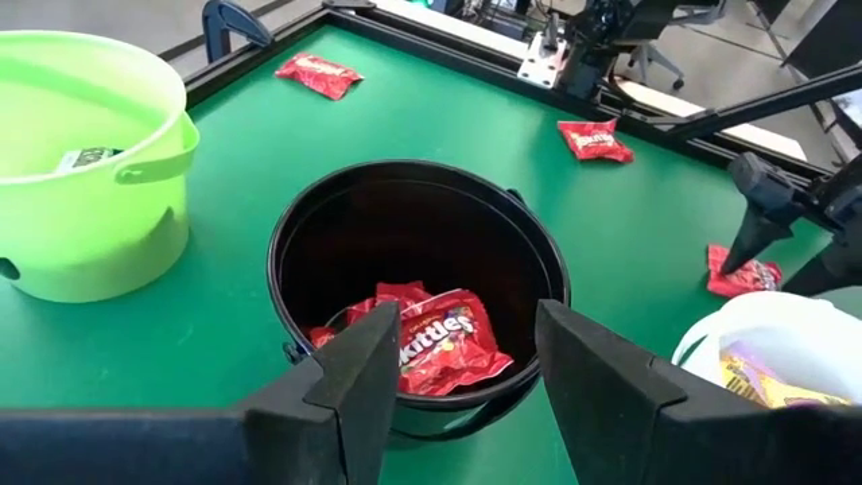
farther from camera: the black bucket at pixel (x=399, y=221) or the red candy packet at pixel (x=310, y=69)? The red candy packet is farther.
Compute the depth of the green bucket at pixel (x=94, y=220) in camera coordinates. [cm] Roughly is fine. It's about 23 centimeters away.
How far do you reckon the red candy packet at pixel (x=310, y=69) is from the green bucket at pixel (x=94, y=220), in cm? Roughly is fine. About 35 centimeters, straight-line.
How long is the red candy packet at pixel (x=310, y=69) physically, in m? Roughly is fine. It's 0.08 meters long.
